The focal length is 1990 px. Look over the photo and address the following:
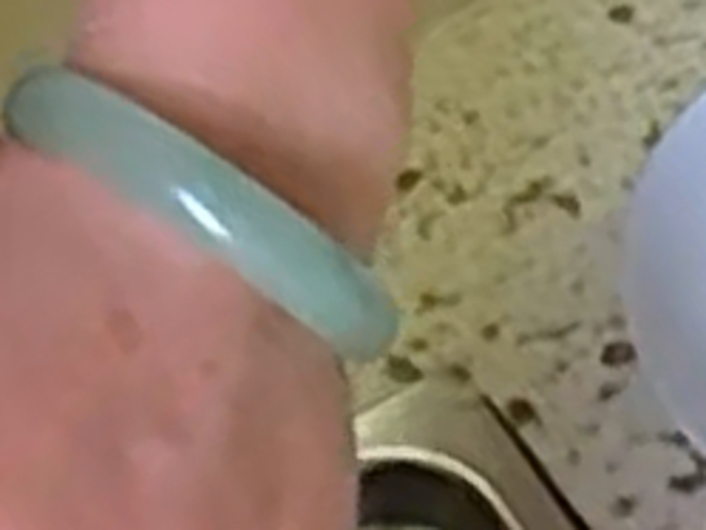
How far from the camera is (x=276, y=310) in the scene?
287mm

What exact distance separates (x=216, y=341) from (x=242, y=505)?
0.077 ft

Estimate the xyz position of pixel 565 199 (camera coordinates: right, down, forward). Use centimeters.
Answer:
(5.6, -1.7, 51.9)

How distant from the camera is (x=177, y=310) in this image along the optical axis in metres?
0.280

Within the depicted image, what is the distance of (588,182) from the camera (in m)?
0.521

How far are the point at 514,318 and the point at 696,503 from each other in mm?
71

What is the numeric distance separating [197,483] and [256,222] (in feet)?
0.122

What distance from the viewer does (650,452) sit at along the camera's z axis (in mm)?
463

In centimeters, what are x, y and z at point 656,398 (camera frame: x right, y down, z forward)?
(7.3, 3.2, 47.2)

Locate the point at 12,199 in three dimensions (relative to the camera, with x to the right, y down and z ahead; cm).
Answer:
(-4.7, -0.9, 28.5)

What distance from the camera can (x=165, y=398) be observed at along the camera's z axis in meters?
0.276

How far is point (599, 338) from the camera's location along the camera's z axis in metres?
0.487

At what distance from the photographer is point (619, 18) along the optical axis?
21.96 inches

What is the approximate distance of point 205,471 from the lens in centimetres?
27.5

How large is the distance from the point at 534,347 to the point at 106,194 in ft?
0.729

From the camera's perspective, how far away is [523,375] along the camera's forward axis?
19.06 inches
